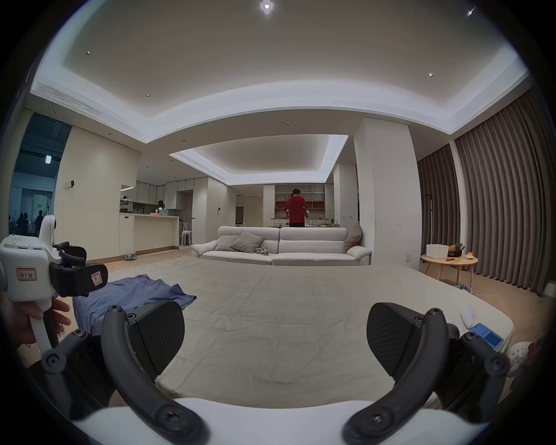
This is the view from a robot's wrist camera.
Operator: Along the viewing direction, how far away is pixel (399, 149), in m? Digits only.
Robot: 1.79
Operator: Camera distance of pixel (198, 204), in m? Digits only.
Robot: 5.04
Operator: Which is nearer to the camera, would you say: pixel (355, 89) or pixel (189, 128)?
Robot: pixel (355, 89)
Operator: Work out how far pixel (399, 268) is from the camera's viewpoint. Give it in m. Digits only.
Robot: 0.99
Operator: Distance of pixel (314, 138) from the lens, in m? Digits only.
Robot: 3.25
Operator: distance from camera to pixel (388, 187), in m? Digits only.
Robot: 1.83
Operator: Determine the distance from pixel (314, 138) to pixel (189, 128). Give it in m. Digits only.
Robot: 2.53
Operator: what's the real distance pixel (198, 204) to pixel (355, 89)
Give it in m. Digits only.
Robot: 5.24
